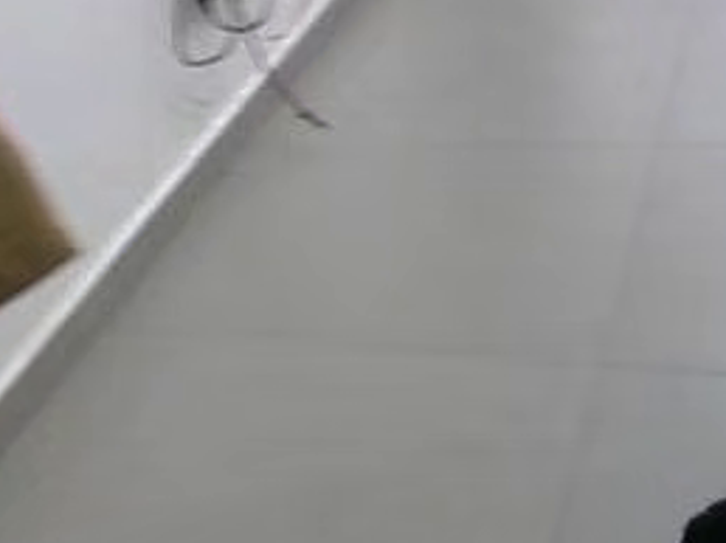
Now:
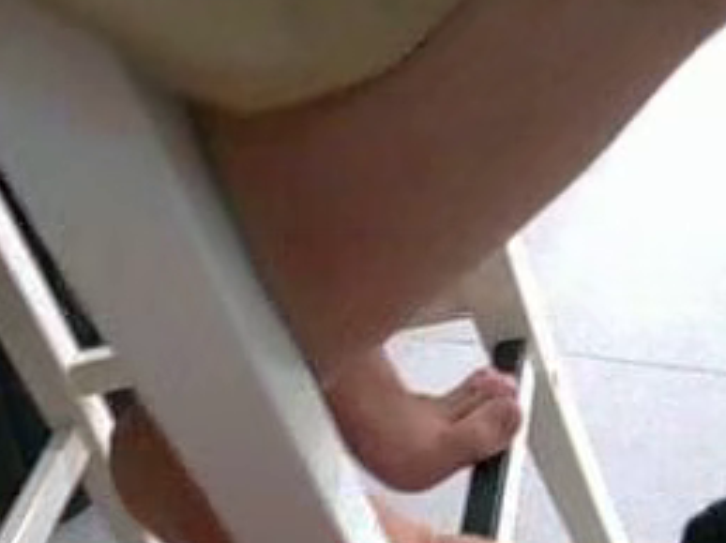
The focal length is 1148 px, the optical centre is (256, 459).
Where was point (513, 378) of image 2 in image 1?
out of view
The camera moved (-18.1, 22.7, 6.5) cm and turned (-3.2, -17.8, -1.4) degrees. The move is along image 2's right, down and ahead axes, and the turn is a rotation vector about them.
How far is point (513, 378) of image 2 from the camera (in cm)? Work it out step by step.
Match in image 1: out of view, so can't triangulate
Depth by eye ≈ 75.2 cm
